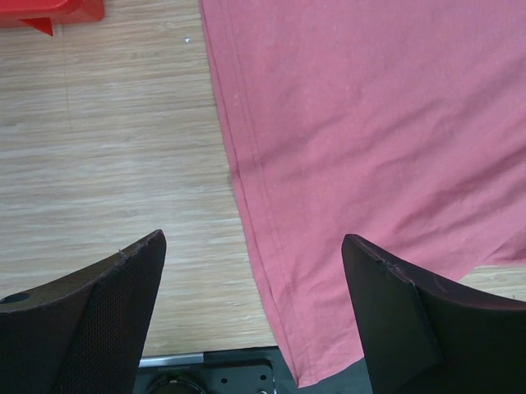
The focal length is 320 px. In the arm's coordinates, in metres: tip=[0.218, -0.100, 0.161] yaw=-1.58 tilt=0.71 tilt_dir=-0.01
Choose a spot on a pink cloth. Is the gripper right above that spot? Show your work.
Pink cloth: at (373, 114)
Going straight down, the gripper lands at: (256, 192)
Error right in the image ≈ 0.103 m
Error up in the image ≈ 0.070 m
Image right, in the arm's axes = (cos(yaw), sin(yaw)) = (cos(-1.58), sin(-1.58)) = (-0.009, -1.000)
Image up, in the arm's axes = (-sin(yaw), cos(yaw)) = (1.000, -0.009)
Move = error right * image right + error up * image up = 0.103 * (-0.009, -1.000) + 0.070 * (1.000, -0.009) = (0.069, -0.104) m
New position = tip + move = (0.218, -0.100) + (0.069, -0.104) = (0.287, -0.204) m
Distance to move = sqrt(0.069^2 + (-0.104)^2) = 0.125 m
Lined up (within 0.02 m)? 0.125 >= 0.02, so no
